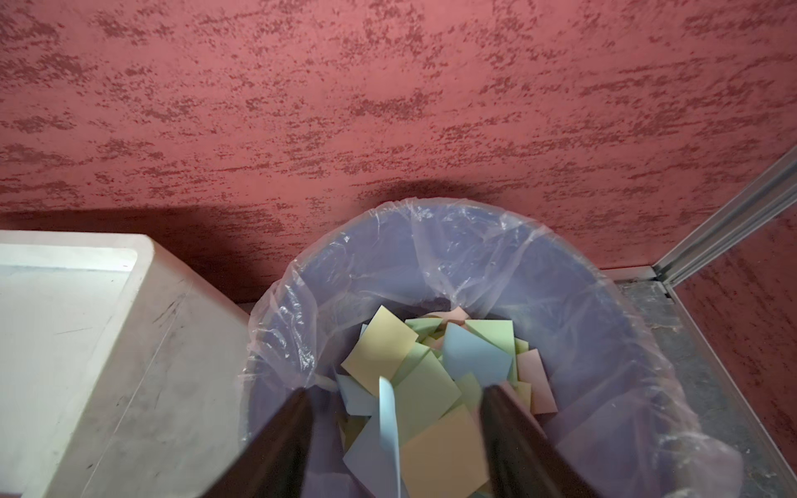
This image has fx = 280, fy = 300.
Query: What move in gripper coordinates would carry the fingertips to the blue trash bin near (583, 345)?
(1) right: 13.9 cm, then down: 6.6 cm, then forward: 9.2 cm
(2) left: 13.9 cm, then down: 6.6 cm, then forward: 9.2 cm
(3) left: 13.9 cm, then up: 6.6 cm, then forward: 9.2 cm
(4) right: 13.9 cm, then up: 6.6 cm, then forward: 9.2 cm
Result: 1
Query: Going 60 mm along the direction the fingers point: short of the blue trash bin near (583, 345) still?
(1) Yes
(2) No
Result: 1
